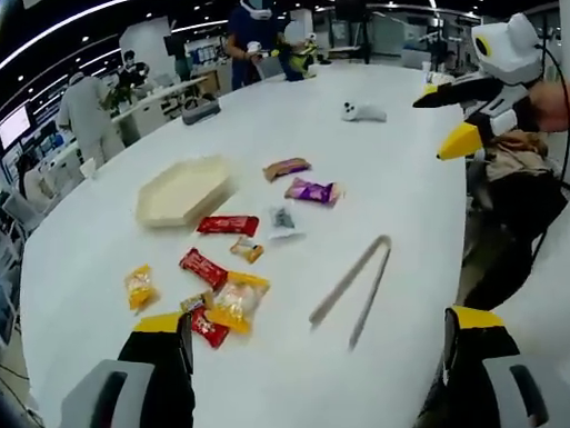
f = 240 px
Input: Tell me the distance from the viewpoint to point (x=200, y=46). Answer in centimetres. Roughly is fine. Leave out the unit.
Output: 445
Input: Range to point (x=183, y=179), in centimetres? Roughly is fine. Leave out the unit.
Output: 49
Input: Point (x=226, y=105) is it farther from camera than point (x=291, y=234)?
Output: yep
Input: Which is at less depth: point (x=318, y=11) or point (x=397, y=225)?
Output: point (x=397, y=225)
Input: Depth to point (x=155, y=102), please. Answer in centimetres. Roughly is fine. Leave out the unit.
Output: 230
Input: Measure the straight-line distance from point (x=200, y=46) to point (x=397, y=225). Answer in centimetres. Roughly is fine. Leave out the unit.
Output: 628
